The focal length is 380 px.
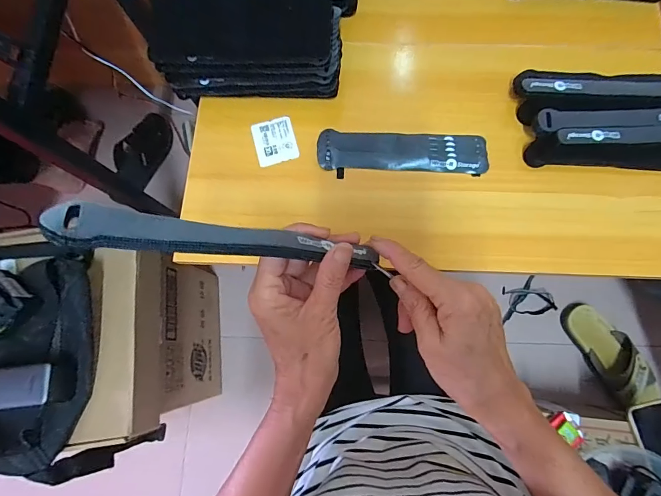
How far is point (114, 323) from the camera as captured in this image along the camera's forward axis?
0.586 meters

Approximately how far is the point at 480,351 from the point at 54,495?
4.938ft

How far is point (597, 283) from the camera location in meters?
0.817

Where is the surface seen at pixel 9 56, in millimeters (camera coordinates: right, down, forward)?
(-411, -248, 530)

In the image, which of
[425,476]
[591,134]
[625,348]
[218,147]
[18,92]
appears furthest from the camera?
[625,348]

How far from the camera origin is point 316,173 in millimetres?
453

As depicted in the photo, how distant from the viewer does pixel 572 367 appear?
0.797 m

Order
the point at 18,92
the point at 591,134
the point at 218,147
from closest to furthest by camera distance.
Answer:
the point at 591,134, the point at 218,147, the point at 18,92

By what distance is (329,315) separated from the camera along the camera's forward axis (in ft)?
0.836

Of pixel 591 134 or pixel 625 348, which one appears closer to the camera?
pixel 591 134

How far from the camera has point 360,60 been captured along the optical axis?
47.7cm

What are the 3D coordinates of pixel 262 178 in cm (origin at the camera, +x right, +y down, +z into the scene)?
(-7.8, -8.4, 46.0)

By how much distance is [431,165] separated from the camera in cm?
43.5

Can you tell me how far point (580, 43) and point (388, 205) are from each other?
33.1 centimetres

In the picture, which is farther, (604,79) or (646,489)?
(646,489)

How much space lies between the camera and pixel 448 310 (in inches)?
9.45

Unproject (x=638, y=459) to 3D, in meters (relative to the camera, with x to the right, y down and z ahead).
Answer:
(0.531, 0.363, 0.597)

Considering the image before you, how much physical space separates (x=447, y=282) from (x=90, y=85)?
3.911 feet

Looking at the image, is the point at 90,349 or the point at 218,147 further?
the point at 90,349

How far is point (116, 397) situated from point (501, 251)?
1.821ft

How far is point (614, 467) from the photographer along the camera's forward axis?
60.2cm

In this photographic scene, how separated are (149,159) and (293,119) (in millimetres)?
700

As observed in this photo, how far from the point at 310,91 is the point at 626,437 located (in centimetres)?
77.2
